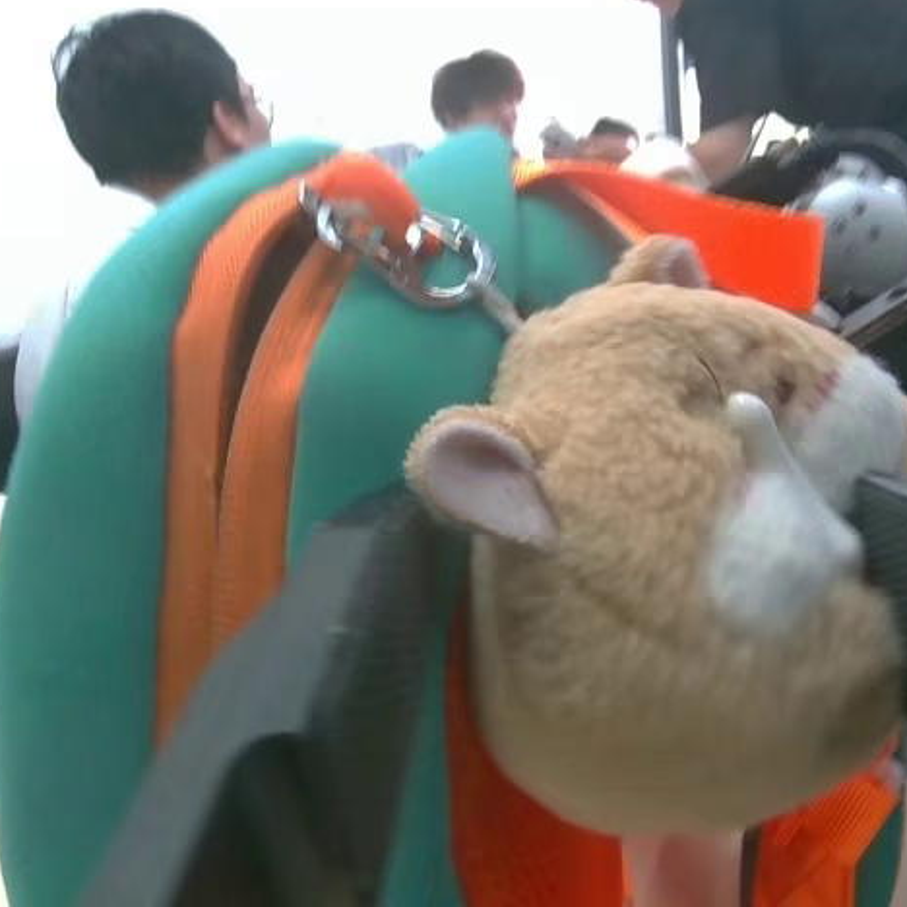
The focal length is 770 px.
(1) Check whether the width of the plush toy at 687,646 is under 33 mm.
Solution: no
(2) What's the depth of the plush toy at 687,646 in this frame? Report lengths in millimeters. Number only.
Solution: 80
